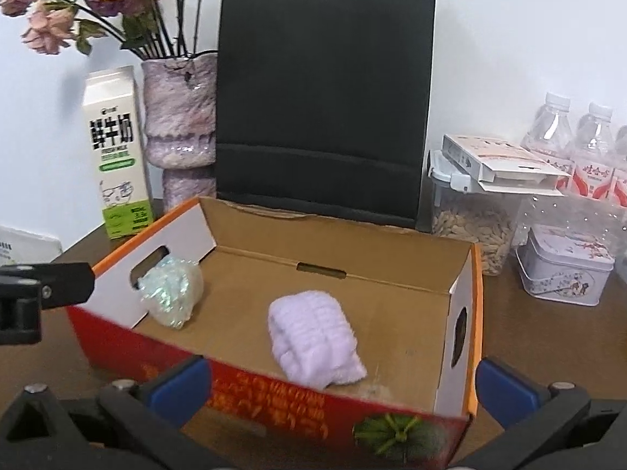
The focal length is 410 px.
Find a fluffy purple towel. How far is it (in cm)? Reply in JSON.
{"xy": [311, 334], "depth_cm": 30.6}
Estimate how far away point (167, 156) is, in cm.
47.1
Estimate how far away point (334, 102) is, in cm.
41.4
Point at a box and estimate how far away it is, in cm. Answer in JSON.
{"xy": [408, 290], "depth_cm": 43.9}
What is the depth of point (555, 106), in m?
0.423
